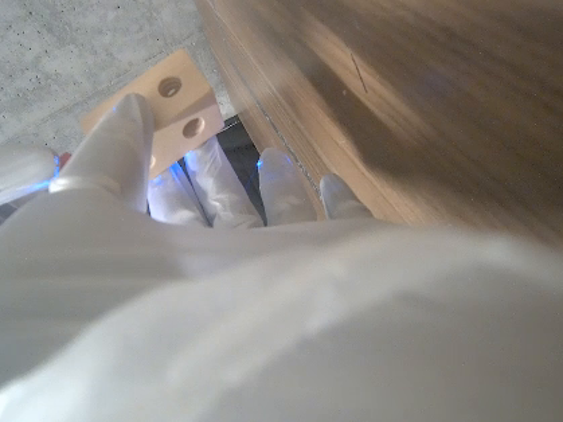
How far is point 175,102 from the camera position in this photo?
13.2 centimetres

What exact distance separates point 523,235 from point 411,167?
0.187 feet

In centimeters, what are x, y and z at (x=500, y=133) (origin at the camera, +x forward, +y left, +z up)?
(11.1, -7.1, 2.4)

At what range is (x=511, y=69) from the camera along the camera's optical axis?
0.098 metres

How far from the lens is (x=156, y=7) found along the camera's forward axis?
0.608m

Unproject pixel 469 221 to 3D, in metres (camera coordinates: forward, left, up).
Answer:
(0.146, -0.081, -0.004)

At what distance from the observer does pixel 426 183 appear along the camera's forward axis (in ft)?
0.534

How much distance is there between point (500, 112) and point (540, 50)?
0.021 m

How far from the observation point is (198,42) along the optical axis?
2.311ft

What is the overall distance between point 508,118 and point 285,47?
0.633 ft

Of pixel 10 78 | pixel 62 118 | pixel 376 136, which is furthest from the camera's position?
pixel 62 118

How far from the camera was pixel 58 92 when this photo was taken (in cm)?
61.9

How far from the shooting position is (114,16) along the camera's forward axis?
0.579 metres

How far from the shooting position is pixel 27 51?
1.773ft

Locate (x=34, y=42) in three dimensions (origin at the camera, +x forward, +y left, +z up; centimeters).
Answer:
(53.6, 50.6, 31.8)

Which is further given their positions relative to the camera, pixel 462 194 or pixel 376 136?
pixel 376 136

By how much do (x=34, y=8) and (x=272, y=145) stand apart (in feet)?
1.706

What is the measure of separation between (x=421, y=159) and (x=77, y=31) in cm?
71.4

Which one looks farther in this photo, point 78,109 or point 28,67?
point 78,109

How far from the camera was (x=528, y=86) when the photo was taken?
9.6cm

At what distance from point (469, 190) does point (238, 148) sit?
69.5cm

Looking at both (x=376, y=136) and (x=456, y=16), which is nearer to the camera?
(x=456, y=16)

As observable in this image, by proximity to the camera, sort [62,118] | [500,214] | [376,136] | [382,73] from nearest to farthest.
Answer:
[500,214] → [382,73] → [376,136] → [62,118]
